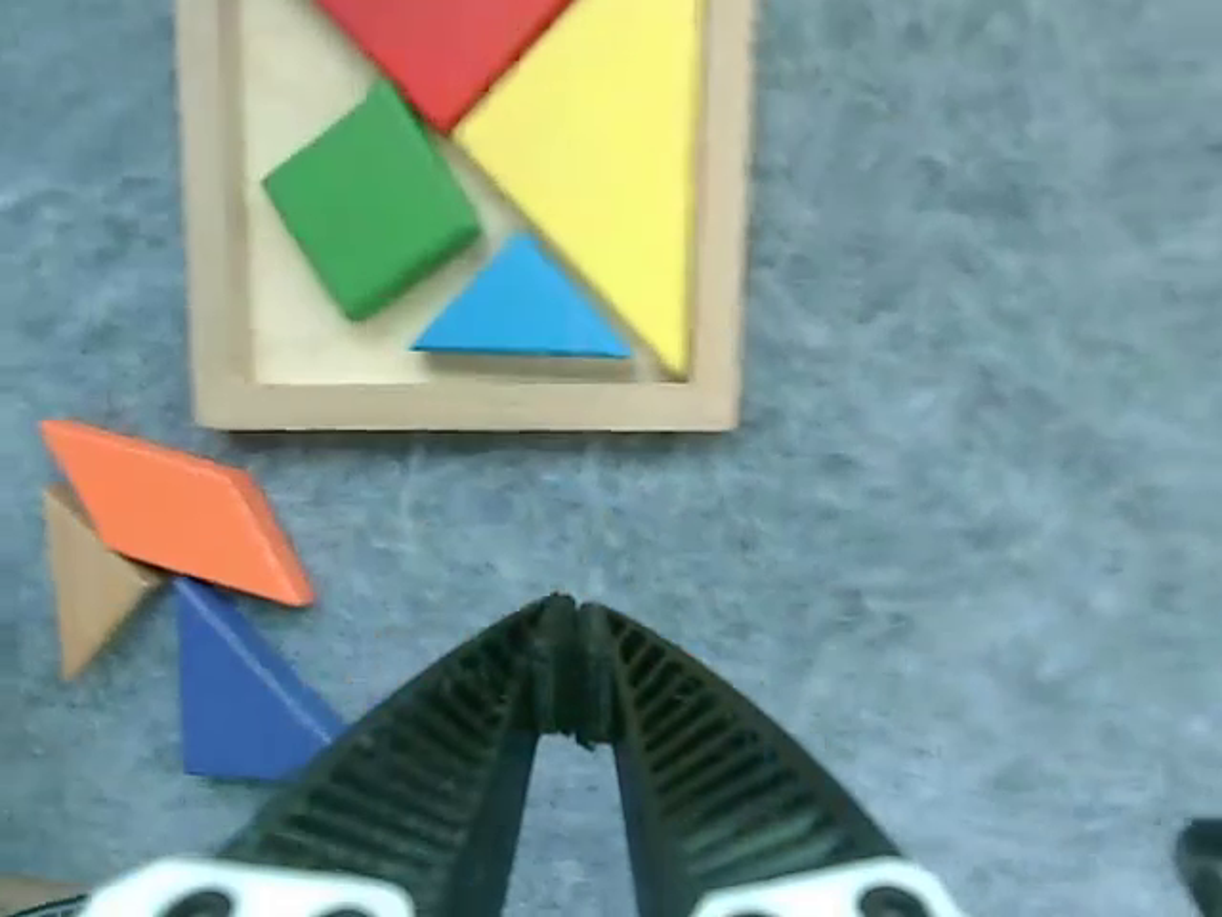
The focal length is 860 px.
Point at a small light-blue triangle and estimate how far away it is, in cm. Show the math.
Position in the image: (524, 310)
Edge pixels: (521, 353), (525, 235)
Apparent span = sqrt((525 - 521)^2 + (353 - 235)^2) = 118 px
Actual span ≈ 2.4 cm
Depth = focal length * actual span / apparent span = 860 * 2.4 / 118 = 17.5 cm
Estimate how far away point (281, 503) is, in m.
0.200
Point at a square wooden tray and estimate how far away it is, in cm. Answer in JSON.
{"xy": [270, 75], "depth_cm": 18.7}
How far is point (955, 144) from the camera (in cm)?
17.0
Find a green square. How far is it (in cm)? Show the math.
Position in the image: (371, 201)
Edge pixels: (321, 136), (424, 275)
Apparent span = sqrt((424 - 321)^2 + (275 - 136)^2) = 173 px
Actual span ≈ 3.5 cm
Depth = focal length * actual span / apparent span = 860 * 3.5 / 173 = 17.4 cm
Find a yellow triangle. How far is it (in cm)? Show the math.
Position in the image: (583, 134)
Edge pixels: (491, 177), (695, 187)
Apparent span = sqrt((695 - 491)^2 + (187 - 177)^2) = 204 px
Actual span ≈ 4.1 cm
Depth = focal length * actual span / apparent span = 860 * 4.1 / 204 = 17.3 cm
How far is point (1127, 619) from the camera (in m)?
0.174
